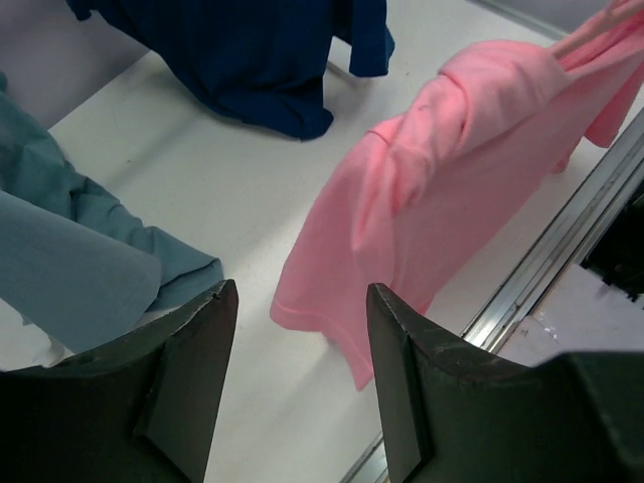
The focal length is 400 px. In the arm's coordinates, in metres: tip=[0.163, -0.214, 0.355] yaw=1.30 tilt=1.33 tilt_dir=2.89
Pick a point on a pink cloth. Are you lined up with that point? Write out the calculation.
Pink cloth: at (506, 90)
Spot straight below the gripper: (333, 386)
Offset right in the image: about 0.111 m
Offset up in the image: about 0.124 m
Image right, in the arm's axes = (cos(yaw), sin(yaw)) = (cos(1.30), sin(1.30)) = (0.267, 0.964)
Image up, in the arm's axes = (-sin(yaw), cos(yaw)) = (-0.964, 0.267)
Move = offset right * image right + offset up * image up = 0.111 * (0.267, 0.964) + 0.124 * (-0.964, 0.267) = (-0.090, 0.140) m
Goal = tip + move = (0.163, -0.214) + (-0.090, 0.140) = (0.073, -0.074) m
Length of the move = sqrt((-0.090)^2 + 0.140^2) = 0.166 m
Lined up (within 0.02 m)? 0.166 >= 0.02, so no
